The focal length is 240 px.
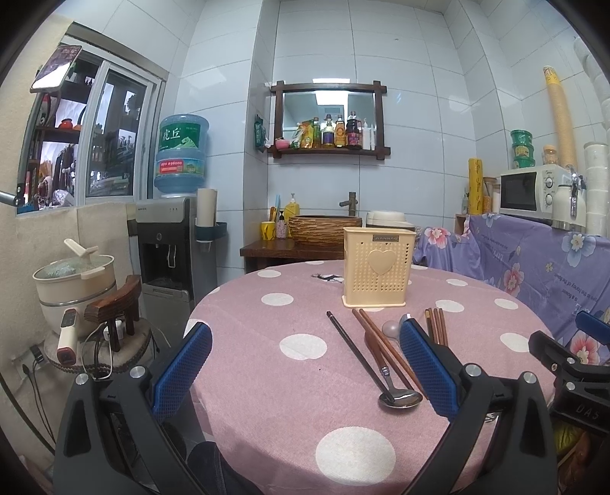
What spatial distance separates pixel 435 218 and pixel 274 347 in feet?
4.765

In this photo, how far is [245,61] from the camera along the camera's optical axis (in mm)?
943

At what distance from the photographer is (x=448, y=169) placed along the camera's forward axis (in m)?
1.297

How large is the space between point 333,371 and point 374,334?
0.109m

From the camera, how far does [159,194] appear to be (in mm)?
992

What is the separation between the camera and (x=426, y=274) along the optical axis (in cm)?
67.8

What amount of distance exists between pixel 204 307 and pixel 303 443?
0.353m

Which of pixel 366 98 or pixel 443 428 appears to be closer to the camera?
pixel 443 428

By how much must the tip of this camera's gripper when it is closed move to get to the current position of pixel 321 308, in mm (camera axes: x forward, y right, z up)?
(323, 32, -71)

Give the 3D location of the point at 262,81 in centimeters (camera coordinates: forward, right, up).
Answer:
(115.6, -26.9, 109.5)

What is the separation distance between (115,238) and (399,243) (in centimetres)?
110.4

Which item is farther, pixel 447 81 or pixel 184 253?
pixel 447 81

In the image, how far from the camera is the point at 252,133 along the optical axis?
112.4 cm

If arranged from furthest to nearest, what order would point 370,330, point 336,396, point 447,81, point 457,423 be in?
point 447,81 > point 370,330 > point 336,396 > point 457,423

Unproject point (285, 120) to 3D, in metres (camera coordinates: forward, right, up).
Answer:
(1.389, -0.135, 0.916)

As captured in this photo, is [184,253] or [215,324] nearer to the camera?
[215,324]

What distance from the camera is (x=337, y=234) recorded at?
3.516ft

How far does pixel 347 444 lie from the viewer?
6.10 inches

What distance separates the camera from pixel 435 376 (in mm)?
69

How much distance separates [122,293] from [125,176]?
820 millimetres

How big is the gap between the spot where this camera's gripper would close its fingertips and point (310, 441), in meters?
0.135

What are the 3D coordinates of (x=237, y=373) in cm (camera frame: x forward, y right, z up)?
(25.5, -8.5, -14.6)

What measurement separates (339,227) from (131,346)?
0.934m

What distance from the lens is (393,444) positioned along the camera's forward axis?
5.80 inches

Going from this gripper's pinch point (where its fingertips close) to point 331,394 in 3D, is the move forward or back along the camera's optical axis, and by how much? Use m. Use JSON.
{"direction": "forward", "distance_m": 0.094}

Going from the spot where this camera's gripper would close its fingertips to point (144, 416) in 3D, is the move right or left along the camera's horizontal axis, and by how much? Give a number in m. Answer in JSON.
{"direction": "left", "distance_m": 0.046}

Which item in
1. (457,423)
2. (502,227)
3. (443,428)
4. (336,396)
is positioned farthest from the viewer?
(502,227)
